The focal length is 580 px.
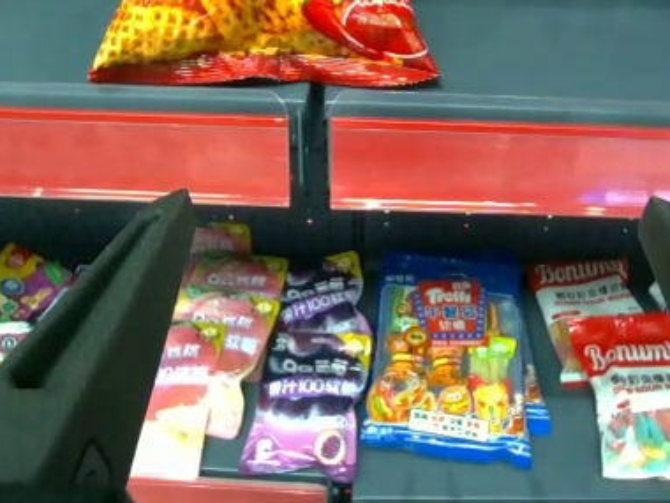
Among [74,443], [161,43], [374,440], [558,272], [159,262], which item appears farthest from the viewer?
[558,272]

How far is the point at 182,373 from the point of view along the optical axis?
57.7 centimetres

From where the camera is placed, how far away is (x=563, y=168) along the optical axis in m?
0.236

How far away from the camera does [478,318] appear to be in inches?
24.13

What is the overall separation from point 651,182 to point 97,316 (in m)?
0.224

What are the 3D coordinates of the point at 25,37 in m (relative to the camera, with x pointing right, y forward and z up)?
(-0.154, 0.298, 0.106)

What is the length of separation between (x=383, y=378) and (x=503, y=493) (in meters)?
0.150

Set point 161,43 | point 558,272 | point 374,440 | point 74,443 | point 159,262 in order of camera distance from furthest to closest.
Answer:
point 558,272, point 374,440, point 161,43, point 159,262, point 74,443

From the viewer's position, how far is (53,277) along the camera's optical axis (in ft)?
2.322

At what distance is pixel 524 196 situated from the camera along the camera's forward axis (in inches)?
9.49

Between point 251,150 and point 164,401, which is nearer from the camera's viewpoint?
point 251,150

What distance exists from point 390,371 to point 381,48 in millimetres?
388

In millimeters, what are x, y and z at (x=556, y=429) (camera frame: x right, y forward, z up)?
(218, 565, -176)

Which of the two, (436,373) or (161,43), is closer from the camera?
(161,43)

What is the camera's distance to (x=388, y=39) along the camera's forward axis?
0.241 metres

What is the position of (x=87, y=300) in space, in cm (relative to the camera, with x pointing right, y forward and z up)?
(-3.9, 9.4, -0.8)

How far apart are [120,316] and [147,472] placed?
20.06 inches

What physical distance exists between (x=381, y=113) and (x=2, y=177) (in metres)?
0.164

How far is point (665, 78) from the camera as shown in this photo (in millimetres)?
264

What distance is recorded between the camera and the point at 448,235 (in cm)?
70.6

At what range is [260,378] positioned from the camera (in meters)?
0.593

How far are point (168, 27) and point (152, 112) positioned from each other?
0.112 ft
